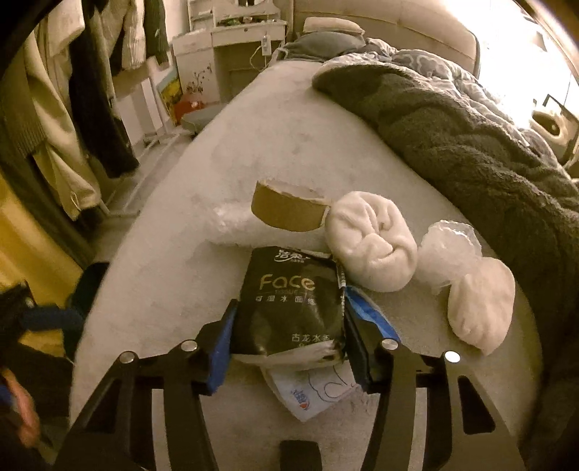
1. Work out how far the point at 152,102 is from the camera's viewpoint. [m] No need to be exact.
Looks like 0.94 m.
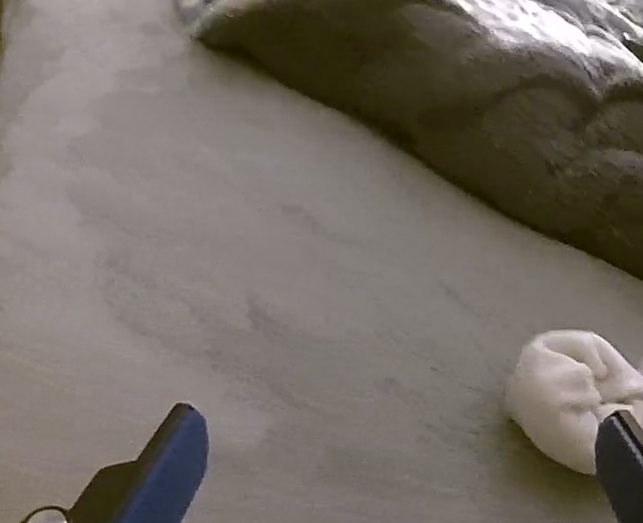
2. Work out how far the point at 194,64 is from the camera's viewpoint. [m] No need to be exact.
Looks like 0.44 m.
